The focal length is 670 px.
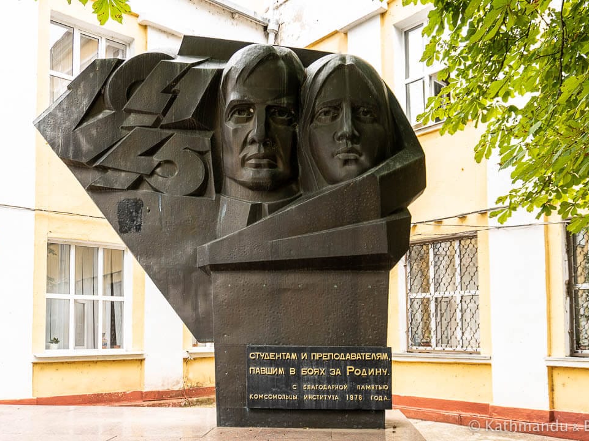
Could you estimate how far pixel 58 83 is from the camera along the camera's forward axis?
10.6 metres

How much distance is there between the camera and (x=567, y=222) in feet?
26.6

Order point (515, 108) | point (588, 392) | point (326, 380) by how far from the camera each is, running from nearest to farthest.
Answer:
1. point (326, 380)
2. point (515, 108)
3. point (588, 392)

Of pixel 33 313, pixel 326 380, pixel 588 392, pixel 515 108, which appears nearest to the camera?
pixel 326 380

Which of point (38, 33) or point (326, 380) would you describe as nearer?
point (326, 380)

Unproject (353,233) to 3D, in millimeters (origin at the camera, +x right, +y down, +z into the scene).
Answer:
(360, 77, 4081)

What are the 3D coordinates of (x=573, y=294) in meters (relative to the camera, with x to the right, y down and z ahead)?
(3.43, 0.92, 8.15)

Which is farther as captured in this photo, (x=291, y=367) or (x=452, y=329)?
(x=452, y=329)

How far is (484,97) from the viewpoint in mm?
5525

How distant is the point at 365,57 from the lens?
11481 mm

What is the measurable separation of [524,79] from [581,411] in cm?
453

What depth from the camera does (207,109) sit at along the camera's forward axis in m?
4.53

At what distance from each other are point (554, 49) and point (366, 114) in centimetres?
163

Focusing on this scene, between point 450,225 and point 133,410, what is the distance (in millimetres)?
6042

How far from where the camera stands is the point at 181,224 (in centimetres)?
448

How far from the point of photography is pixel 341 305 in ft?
13.6

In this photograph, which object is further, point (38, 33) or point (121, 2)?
point (38, 33)

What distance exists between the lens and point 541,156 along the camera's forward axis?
4240 mm

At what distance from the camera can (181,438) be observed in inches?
145

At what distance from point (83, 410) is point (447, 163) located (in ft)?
21.8

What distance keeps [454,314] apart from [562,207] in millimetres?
5268

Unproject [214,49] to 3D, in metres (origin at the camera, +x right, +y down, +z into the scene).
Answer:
(-0.57, -1.21, 4.72)

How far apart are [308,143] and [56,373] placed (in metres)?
6.89
